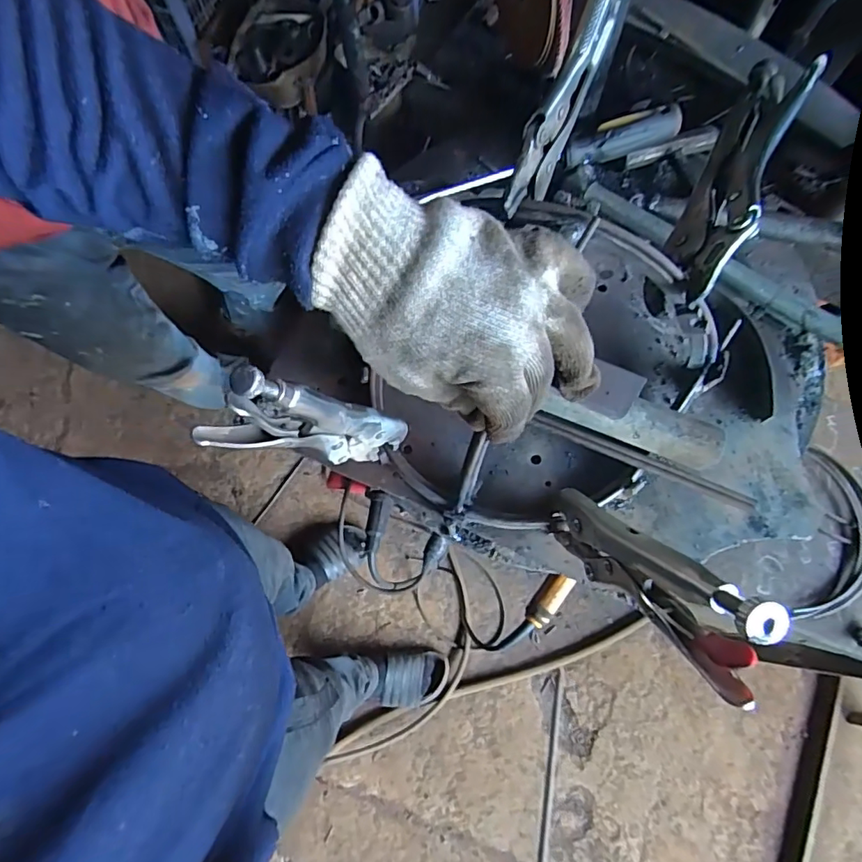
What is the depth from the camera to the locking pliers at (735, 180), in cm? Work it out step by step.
Opposite edges: (814, 60), (694, 305)
Physical size parallel to the image plane ≈ 18.5 cm
Size in the image = √((814 - 694)² + (305 - 60)²) = 273 px
Focal length ≈ 530 px
Depth = focal length · physical size / size in the image = 530 · 18.5 / 273 = 35.9 cm
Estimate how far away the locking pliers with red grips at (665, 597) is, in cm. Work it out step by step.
Opposite edges: (553, 512), (782, 640)
Physical size parallel to the image plane ≈ 13.7 cm
Size in the image = √((782 - 553)² + (640 - 512)²) = 262 px
Depth = focal length · physical size / size in the image = 530 · 13.7 / 262 = 27.7 cm
